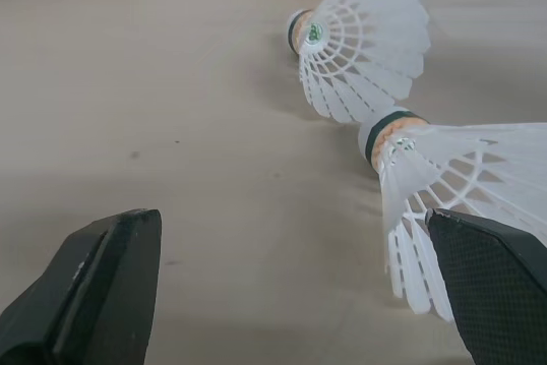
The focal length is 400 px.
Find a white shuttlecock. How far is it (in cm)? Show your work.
Position in the image: (361, 46)
Opposite edges: (301, 81), (425, 12)
Size in pixels = sqrt((425 - 301)^2 + (81 - 12)^2) = 142 px
Physical size ≈ 6.4 cm
Distance = focal length * physical size / size in pixels = 400 * 6.4 / 142 = 18.0 cm
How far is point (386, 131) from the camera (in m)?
0.139
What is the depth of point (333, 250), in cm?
13.7
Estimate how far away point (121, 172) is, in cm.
16.5
